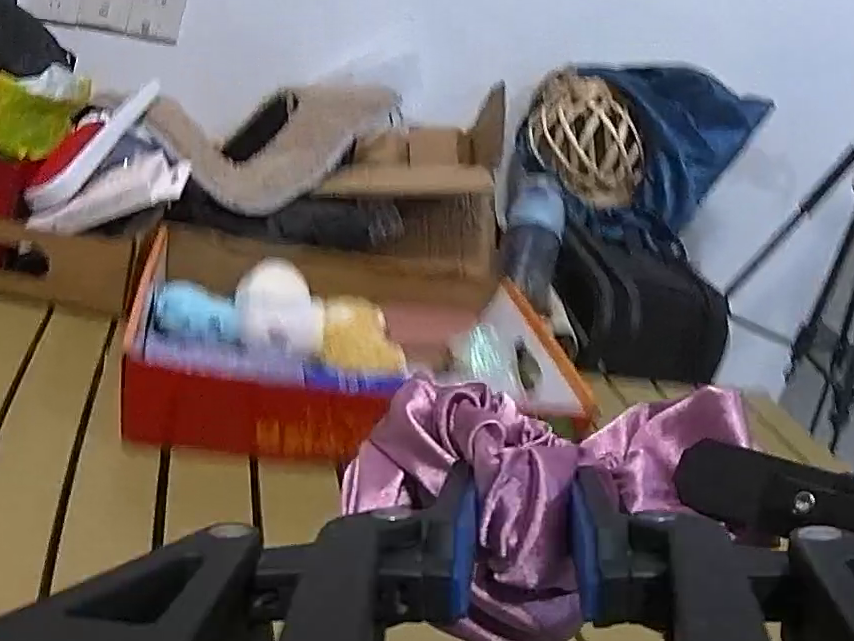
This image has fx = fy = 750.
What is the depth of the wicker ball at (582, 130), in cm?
118.5
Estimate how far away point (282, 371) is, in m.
0.526
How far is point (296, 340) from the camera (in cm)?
54.6
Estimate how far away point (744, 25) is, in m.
1.284
